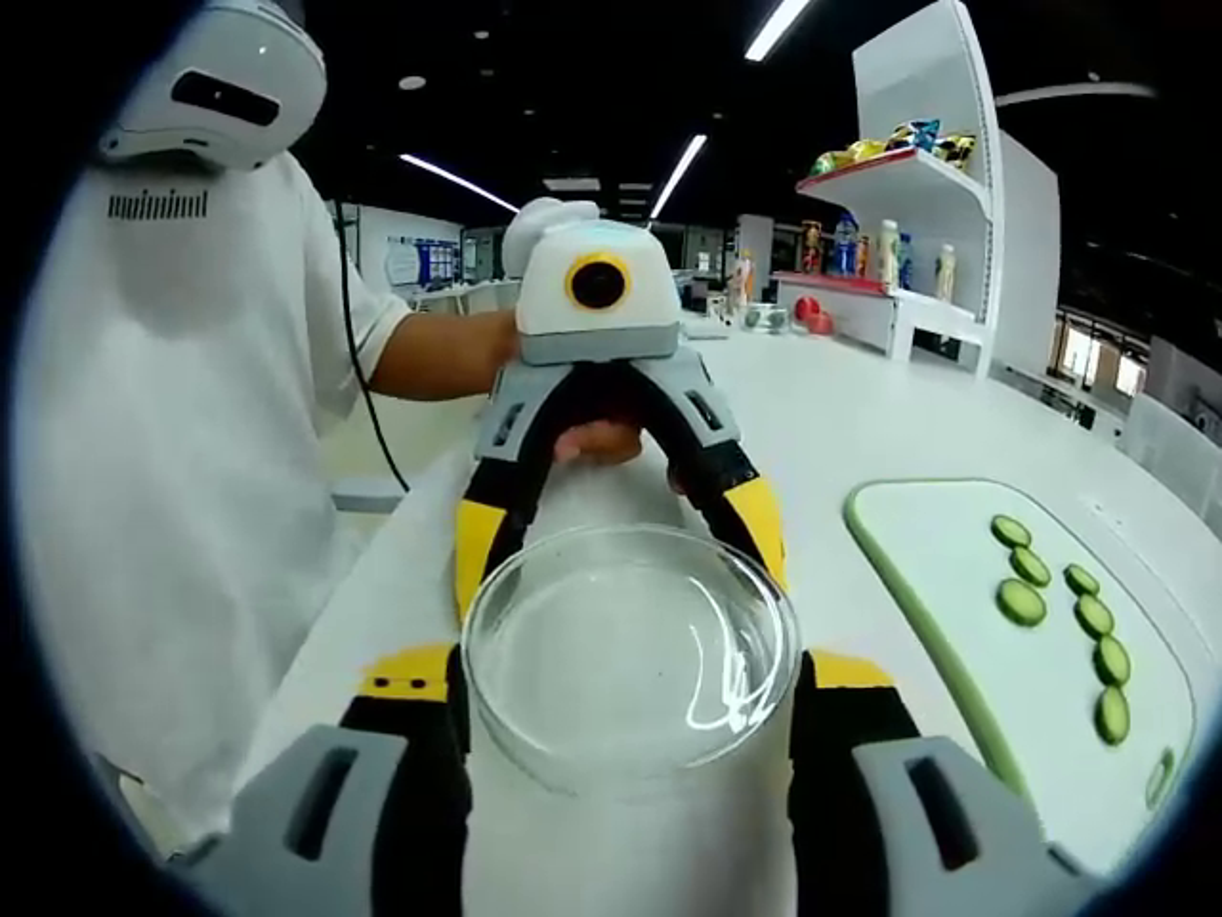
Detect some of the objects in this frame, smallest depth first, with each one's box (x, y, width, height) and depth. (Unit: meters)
1. glass jar: [462, 525, 338, 392]; 0.115 m
2. white display shelf: [796, 147, 195, 71]; 0.638 m
3. white bottle: [878, 220, 21, 67]; 0.723 m
4. white bottle: [936, 243, 21, 59]; 0.745 m
5. blue bottle: [832, 214, 25, 63]; 0.899 m

